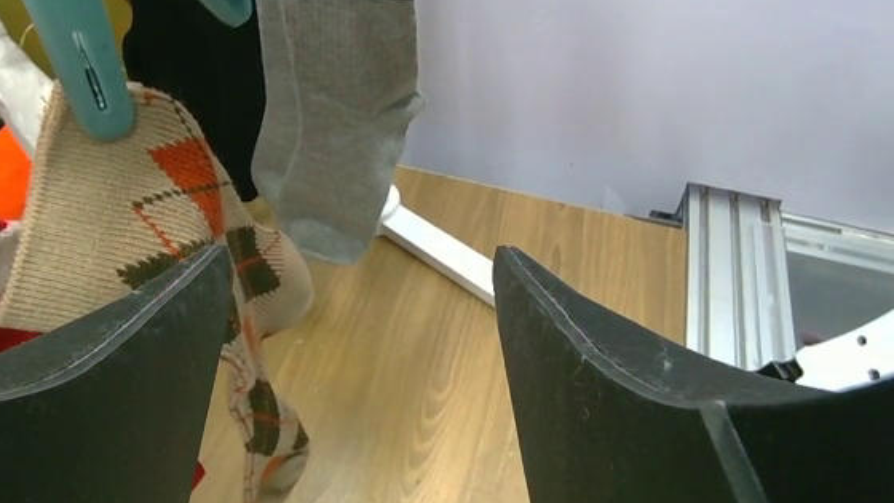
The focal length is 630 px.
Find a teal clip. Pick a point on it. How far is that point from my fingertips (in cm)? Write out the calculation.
Where the fingertips would meet: pixel (360, 262), depth ~ 14.9 cm
Teal clip: pixel (93, 48), depth ~ 15.8 cm
Ahead = object depth - fingertip depth = 15.8 - 14.9 = 0.9 cm
Right of the fingertips ~ -6.9 cm
Down from the fingertips ~ -5.3 cm
Distance = sqrt(ahead**2 + right**2 + down**2) = sqrt(0.9**2 + (-6.9)**2 + (-5.3)**2) = 8.7 cm
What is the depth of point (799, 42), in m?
0.533
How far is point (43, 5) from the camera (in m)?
0.146
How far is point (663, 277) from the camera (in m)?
0.583
